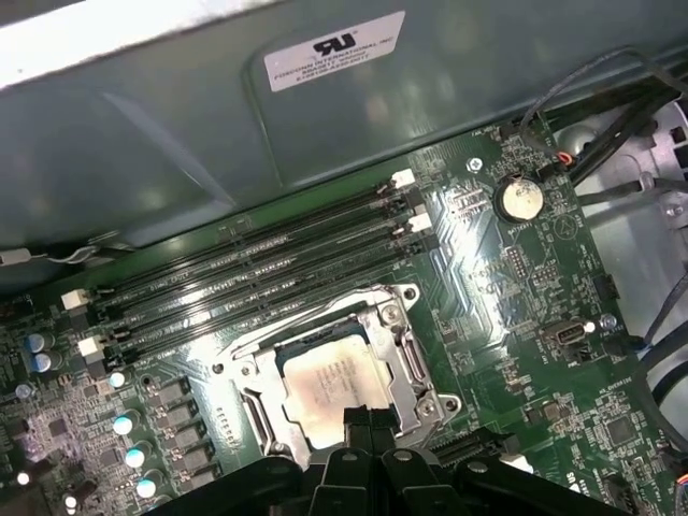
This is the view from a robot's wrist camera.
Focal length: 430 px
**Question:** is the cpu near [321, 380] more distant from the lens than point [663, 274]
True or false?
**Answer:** false

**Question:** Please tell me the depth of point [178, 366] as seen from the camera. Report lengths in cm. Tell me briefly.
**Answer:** The distance between the lens and point [178, 366] is 19.4 cm.

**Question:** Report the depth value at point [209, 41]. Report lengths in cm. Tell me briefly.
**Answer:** Seen from the camera, point [209, 41] lies at a depth of 7.2 cm.

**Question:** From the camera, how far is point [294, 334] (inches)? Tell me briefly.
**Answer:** The z-distance from the camera to point [294, 334] is 7.7 in.

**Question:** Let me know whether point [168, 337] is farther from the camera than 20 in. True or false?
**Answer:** false

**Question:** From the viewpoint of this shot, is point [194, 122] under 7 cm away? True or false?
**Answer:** false

